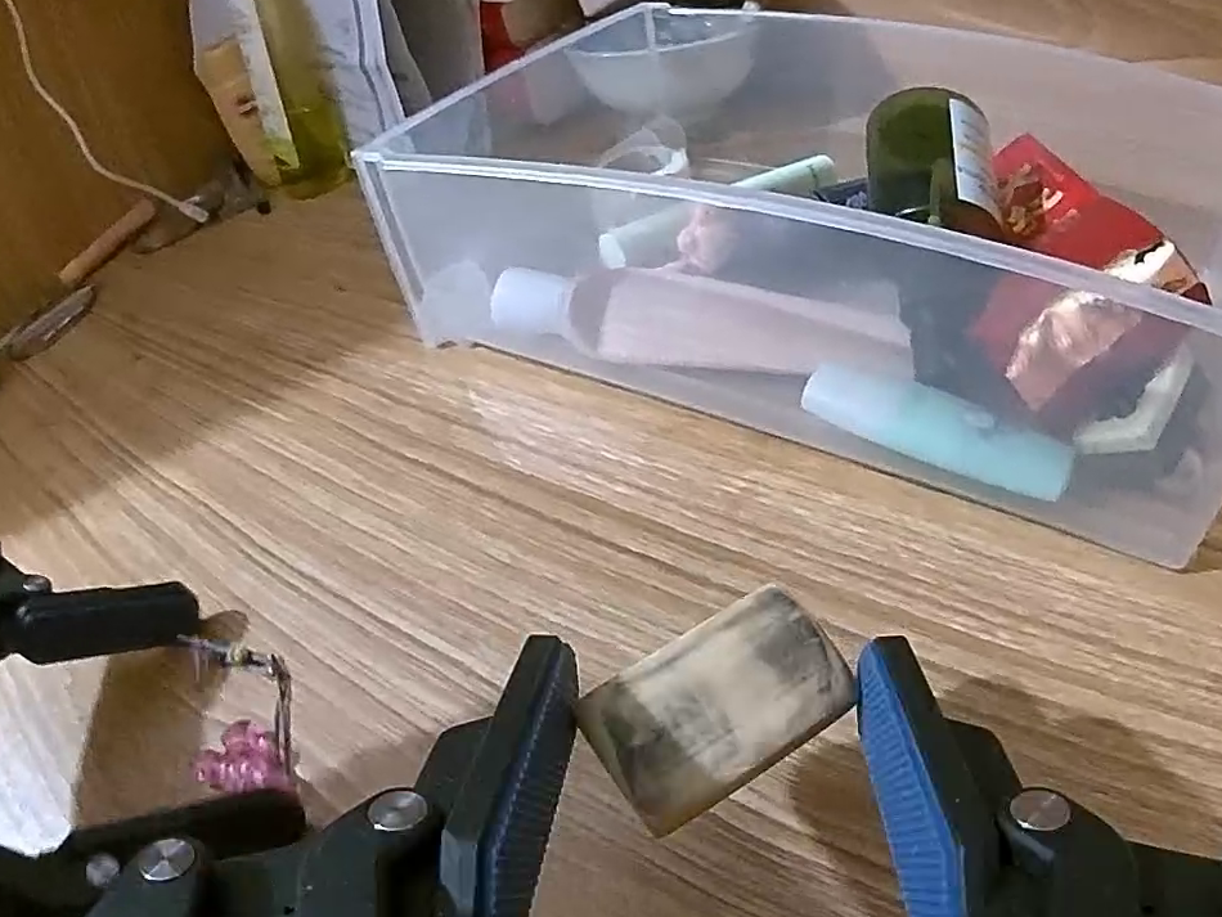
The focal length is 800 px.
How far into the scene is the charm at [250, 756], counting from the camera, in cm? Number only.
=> 16.0
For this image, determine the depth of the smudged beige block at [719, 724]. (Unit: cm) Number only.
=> 11.4
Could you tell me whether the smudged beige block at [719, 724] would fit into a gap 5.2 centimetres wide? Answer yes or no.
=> Yes.
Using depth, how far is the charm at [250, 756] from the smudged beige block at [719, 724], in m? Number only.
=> 0.126
